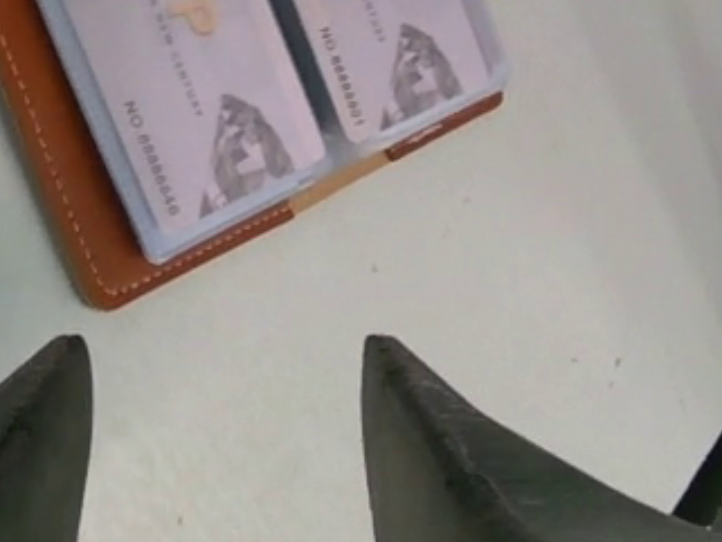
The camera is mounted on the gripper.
In three-dimensional space, how far apart are the point at <79, 102> and the point at <457, 279> (cm)? Round it. Tell me briefly.
Approximately 13 cm.
What's the distance to the point at <621, 192> from the camera position (cm)? Round it. Tell me briefly.
Estimated at 35 cm.
If I'm looking through this camera, how far away is the point at <50, 239> (cm)? Round it. Answer in a sentence.
I'd say 19 cm.
